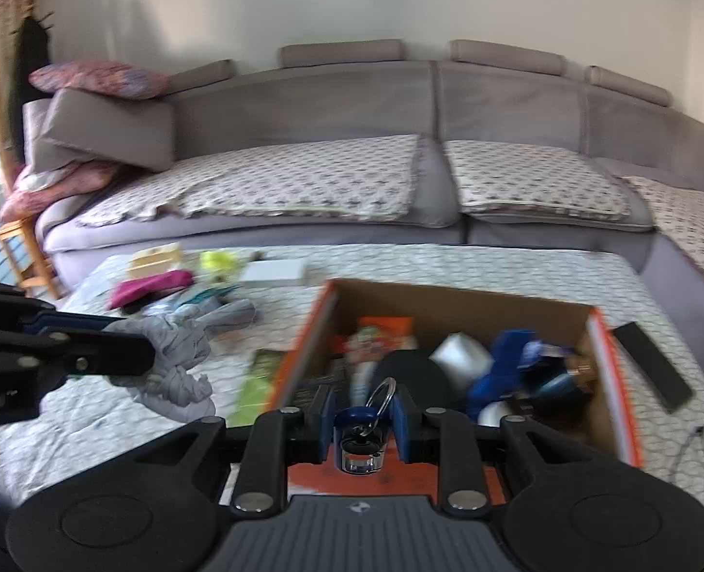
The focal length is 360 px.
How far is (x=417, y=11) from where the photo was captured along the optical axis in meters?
1.27

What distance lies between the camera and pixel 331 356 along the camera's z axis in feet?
1.20

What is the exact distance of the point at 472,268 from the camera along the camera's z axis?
1.857ft

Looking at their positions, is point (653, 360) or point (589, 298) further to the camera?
point (589, 298)

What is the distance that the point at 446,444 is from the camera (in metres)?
0.08

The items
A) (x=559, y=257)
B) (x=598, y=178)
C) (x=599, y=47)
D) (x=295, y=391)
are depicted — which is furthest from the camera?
(x=599, y=47)

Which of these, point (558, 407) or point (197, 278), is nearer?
point (558, 407)

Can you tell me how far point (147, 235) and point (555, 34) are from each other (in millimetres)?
1956

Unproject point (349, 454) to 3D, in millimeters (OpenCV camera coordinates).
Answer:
(-1, 60, 121)

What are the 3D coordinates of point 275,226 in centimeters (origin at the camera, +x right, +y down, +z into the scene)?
(-22.9, -17.9, 106.5)

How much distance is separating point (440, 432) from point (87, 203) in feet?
5.50

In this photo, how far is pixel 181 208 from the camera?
3.439 feet

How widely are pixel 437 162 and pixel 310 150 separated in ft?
1.69

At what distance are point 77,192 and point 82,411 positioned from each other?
1.28 metres

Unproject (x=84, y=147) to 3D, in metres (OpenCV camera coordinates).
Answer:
(-1.091, -0.585, 1.095)

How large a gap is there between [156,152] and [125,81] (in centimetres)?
39.1

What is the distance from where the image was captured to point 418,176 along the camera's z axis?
105.1cm

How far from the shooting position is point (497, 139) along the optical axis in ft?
4.85

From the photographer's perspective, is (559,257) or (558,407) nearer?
(558,407)

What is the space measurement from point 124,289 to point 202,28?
5.249ft

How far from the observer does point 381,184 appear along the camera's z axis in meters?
1.00

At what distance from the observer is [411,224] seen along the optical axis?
39.99 inches

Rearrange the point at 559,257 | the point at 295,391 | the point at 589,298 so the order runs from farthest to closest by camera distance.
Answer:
the point at 559,257, the point at 589,298, the point at 295,391
